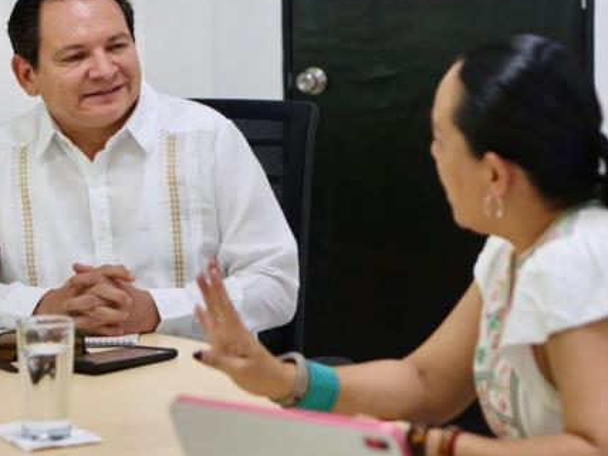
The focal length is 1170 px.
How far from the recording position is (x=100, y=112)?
2.34m

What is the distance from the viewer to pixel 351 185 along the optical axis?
12.9ft

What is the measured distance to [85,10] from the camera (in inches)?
94.2

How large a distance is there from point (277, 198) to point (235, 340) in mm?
1109

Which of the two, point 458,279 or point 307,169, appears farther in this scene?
point 458,279

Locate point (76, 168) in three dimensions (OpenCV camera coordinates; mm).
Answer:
(-462, -121, 2390)

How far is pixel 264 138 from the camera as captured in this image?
2.45m

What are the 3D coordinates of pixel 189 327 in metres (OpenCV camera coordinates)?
(-0.21, 0.18, 2.13)

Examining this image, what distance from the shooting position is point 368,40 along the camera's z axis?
388 cm

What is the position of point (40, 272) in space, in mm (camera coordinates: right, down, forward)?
(-526, 88, 2351)

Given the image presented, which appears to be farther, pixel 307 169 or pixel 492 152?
pixel 307 169

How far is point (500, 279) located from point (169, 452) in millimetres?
440

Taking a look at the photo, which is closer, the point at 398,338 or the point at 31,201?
the point at 31,201

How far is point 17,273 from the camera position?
93.1 inches

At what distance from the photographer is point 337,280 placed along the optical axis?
396cm

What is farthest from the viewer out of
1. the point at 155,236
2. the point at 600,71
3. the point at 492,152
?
the point at 600,71

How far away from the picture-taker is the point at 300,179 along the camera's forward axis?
2.41 m

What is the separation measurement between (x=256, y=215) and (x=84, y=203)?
351 mm

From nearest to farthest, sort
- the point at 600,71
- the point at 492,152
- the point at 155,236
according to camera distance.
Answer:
the point at 492,152 → the point at 155,236 → the point at 600,71

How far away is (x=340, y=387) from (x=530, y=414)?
27cm

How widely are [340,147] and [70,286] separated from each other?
6.57 ft

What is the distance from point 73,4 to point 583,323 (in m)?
1.56

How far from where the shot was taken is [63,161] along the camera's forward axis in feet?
7.88
